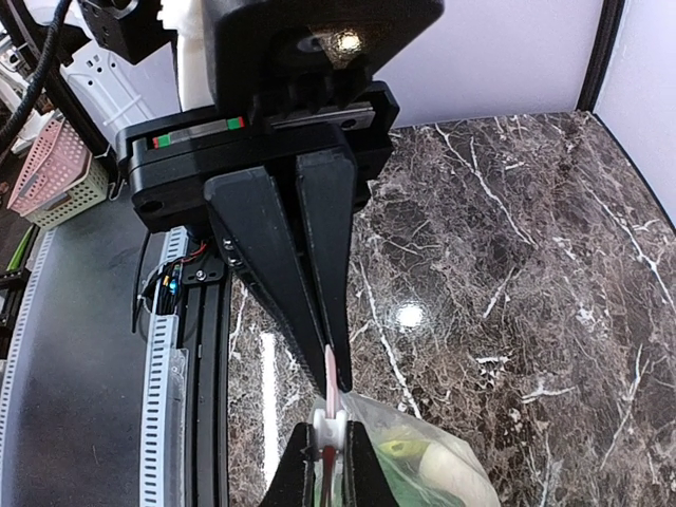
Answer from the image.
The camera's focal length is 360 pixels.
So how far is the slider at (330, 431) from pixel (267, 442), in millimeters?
332 millimeters
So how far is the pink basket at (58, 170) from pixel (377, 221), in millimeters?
593 millimeters
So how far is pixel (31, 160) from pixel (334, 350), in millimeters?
920 millimeters
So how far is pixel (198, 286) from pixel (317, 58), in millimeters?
483 millimeters
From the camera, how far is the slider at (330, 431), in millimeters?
90 millimeters
